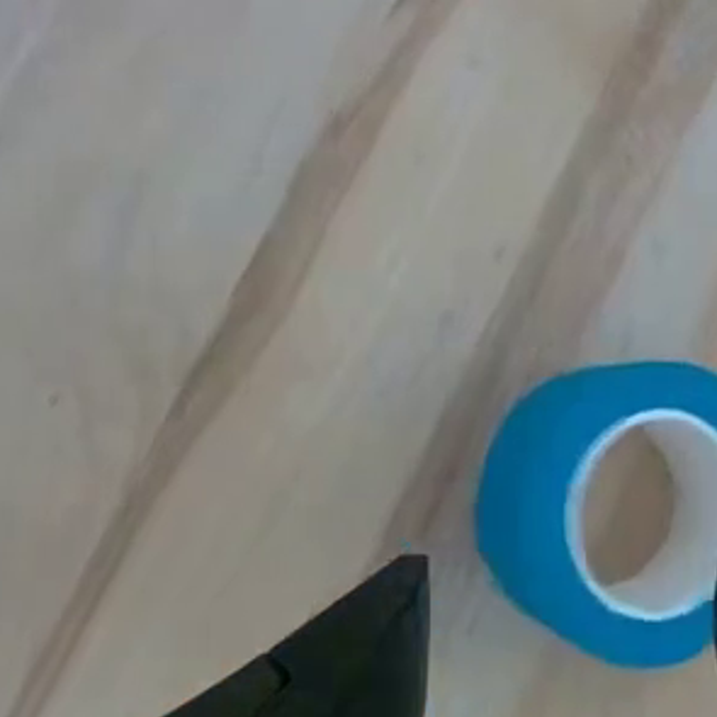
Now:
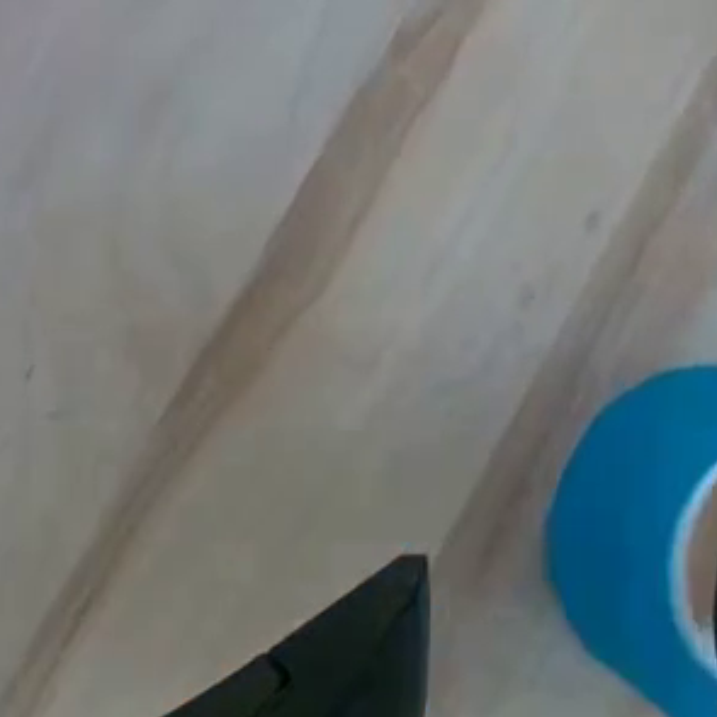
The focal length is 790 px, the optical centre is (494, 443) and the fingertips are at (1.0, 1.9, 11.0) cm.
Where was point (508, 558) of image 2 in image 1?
[442, 530]
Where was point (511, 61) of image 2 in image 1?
[424, 135]
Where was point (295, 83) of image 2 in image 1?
[249, 166]
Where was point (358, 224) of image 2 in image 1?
[307, 271]
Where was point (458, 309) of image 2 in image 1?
[391, 332]
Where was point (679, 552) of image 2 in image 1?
[574, 514]
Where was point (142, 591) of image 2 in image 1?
[144, 577]
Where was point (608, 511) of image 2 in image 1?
[516, 484]
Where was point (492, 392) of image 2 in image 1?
[422, 397]
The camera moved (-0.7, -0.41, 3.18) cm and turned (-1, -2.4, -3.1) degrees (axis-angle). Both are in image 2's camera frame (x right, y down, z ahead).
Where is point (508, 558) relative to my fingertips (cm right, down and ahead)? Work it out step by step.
Same point in image 1: (442, 530)
Lens distortion: small
Corrected for the turn = (442, 530) rotated by (1, 2.4, 3.1) degrees = (471, 514)
Parallax in y = 514 - 558 = -44 px
Pixels from centre = 514 - 443 = 71 px
Depth = (focal length × move down - pixels from centre × move ahead) / parallax = (790 × (-0.41) - 71 × 3.18) / (-44) = (-323.9 - 225.78) / (-44) = -549.68 / (-44) = 12.5 cm
Right of the camera = (x - centre x) × depth / focal length = (508 - 494) × 12.5 / 790 = 0.2 cm
Down from the camera = (y - centre y) × depth / focal length = (558 - 443) × 12.5 / 790 = 1.8 cm
From the fingertips = (right, down, depth) - fingertips = (0.2, 1.8, 12.5) - (1.0, 1.9, 11.0) = (-0.8, -0.1, 1.5) cm
Is that point where the fingertips would close? maybe
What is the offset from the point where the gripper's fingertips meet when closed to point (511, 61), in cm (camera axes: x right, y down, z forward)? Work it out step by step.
Same point in image 1: (424, 135)
Lens distortion: small
Corrected for the turn = (424, 135) rotated by (1, 2.4, 3.1) degrees = (474, 117)
Parallax in y = 117 - 61 = 56 px
Pixels from centre = 117 - 443 = -326 px
Depth = (focal length × move down - pixels from centre × move ahead) / parallax = (790 × (-0.41) - (-326) × 3.18) / 56 = (-323.9 - (-1036.68)) / 56 = 712.78 / 56 = 12.7 cm
Right of the camera = (x - centre x) × depth / focal length = (511 - 494) × 12.7 / 790 = 0.3 cm
Down from the camera = (y - centre y) × depth / focal length = (61 - 443) × 12.7 / 790 = -6.1 cm
From the fingertips = (right, down, depth) - fingertips = (0.3, -6.1, 12.7) - (1.0, 1.9, 11.0) = (-0.7, -8.0, 1.7) cm
Is that point where the fingertips would close? no
